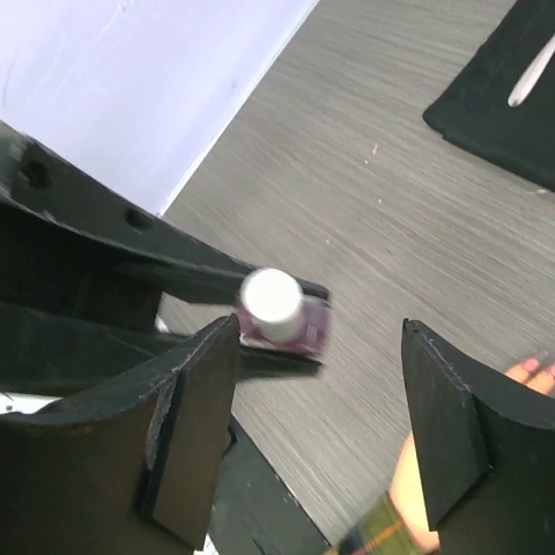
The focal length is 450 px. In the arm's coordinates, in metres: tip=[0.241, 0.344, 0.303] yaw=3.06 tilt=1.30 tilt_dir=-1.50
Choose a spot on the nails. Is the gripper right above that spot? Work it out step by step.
Nails: at (550, 370)
Where the gripper would land: (316, 331)
Error right in the picture ~ 0.058 m
Error up in the picture ~ 0.026 m, after correcting for the viewing angle (in raw pixels, the point is below the landing spot)
Picture right, in the arm's axes = (cos(yaw), sin(yaw)) = (cos(3.06), sin(3.06)) = (-0.997, 0.082)
Picture up, in the arm's axes = (-sin(yaw), cos(yaw)) = (-0.082, -0.997)
Move = error right * picture right + error up * picture up = 0.058 * (-0.997, 0.082) + 0.026 * (-0.082, -0.997) = (-0.060, -0.021) m
Target = tip + move = (0.241, 0.344) + (-0.060, -0.021) = (0.181, 0.323) m
Distance to move = sqrt((-0.060)**2 + (-0.021)**2) = 0.064 m
Lined up (within 0.02 m)? 0.064 >= 0.02, so no
